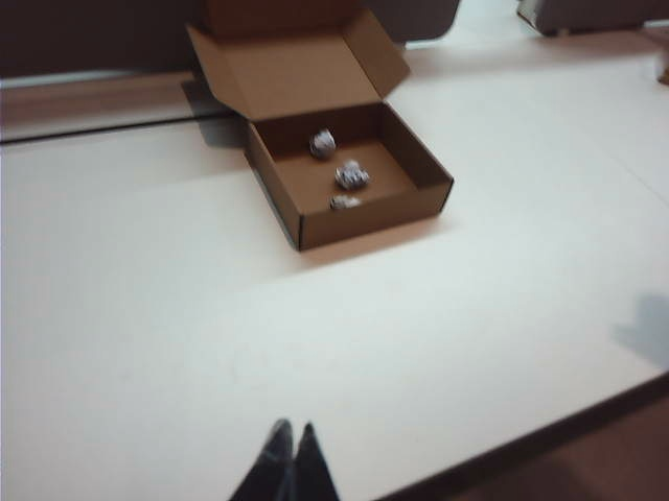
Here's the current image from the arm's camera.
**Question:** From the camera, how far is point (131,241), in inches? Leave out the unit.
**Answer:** 21.5

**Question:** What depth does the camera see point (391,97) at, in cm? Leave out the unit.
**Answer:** 80.7

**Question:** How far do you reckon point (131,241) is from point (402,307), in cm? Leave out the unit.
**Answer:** 31.8

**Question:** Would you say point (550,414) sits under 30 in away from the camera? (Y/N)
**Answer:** Y.

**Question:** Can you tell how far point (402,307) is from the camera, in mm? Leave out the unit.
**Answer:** 527

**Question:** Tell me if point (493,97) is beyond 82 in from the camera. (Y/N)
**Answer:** N.

